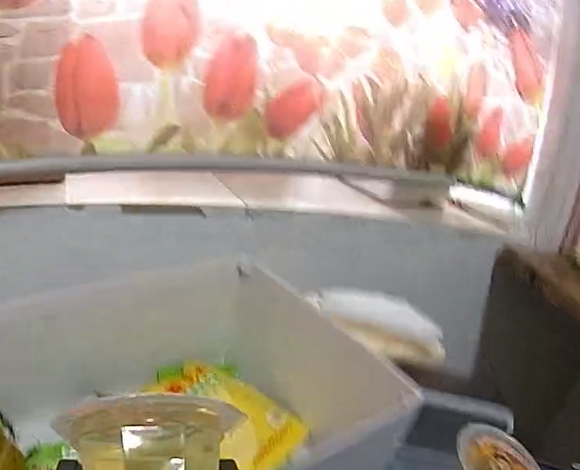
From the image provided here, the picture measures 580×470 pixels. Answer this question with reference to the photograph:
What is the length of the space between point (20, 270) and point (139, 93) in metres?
0.222

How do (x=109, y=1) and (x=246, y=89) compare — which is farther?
(x=246, y=89)

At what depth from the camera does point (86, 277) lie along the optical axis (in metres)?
0.479

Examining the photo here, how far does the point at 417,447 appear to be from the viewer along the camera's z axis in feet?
1.326

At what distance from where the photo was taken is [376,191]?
0.712 meters

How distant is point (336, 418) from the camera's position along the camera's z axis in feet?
1.170

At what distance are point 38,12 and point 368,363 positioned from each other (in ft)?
1.293

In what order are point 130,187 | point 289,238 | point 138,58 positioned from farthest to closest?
point 289,238 > point 130,187 > point 138,58

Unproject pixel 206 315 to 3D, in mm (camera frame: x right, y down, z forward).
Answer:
(-73, 70, 412)

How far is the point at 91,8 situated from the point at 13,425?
0.372m

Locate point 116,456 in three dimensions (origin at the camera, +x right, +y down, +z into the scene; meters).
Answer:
(-0.035, 0.047, 0.088)

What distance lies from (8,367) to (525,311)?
2.957ft

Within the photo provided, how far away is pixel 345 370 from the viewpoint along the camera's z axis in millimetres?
350

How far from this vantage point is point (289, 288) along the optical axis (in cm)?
39.2

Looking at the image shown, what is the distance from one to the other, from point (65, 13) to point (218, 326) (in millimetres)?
320

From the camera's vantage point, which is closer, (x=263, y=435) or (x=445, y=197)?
(x=263, y=435)

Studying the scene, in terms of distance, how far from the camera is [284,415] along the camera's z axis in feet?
1.235

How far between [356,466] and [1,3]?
45.1 cm

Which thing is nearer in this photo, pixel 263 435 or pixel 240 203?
pixel 263 435

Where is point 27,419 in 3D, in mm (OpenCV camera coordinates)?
(-203, 142, 315)

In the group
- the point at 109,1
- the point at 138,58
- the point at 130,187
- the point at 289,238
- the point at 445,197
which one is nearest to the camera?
the point at 109,1

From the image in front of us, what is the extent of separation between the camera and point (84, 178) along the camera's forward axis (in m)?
0.534

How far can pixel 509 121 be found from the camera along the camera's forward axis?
0.738m
